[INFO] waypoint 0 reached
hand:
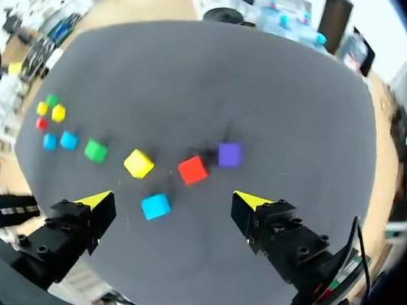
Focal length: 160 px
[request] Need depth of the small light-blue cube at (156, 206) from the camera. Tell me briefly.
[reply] About 21.5cm from the camera.
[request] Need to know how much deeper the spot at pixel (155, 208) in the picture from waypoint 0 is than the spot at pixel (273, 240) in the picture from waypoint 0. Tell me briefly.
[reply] Looks like 15.3cm.
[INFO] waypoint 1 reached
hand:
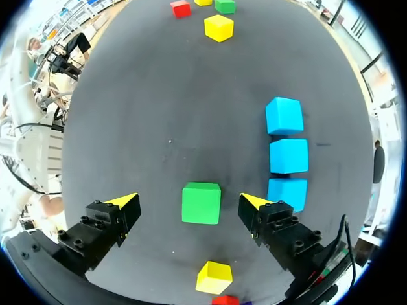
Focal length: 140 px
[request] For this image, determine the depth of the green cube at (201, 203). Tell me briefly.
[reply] Its depth is about 10.1cm.
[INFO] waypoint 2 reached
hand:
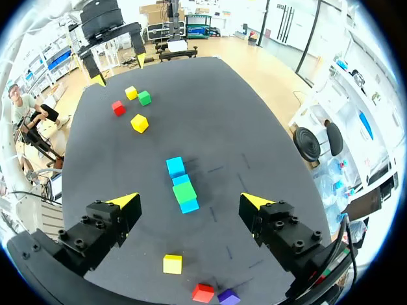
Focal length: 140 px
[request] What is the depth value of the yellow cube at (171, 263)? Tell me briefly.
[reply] It's 16.9cm away.
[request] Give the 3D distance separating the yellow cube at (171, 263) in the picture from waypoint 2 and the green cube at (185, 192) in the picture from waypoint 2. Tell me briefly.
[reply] Looks like 13.3cm.
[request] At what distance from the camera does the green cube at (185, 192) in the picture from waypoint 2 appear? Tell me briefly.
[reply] I'd estimate 20.6cm.
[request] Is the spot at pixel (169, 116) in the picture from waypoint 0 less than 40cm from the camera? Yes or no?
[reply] Yes.
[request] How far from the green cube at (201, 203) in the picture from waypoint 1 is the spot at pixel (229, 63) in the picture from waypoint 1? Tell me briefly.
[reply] Just about 16.0cm.
